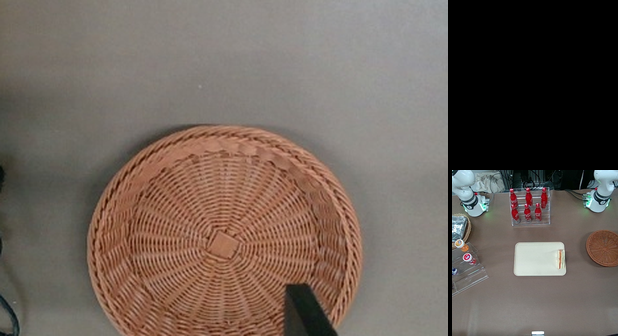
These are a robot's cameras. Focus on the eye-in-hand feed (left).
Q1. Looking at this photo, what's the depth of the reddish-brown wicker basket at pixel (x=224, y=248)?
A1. Its depth is about 59.5 centimetres.

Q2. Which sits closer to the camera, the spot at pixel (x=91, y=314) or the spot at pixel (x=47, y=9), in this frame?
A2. Looks like the spot at pixel (x=47, y=9).

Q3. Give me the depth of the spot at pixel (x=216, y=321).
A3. Maybe 62.4 centimetres.

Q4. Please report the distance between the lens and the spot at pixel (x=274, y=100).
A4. Depth: 56.3 centimetres.

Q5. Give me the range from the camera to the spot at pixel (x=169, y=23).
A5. It's 53.8 centimetres away.

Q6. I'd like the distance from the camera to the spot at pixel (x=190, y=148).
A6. Looks like 54.4 centimetres.

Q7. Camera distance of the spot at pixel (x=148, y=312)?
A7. 60.7 centimetres.

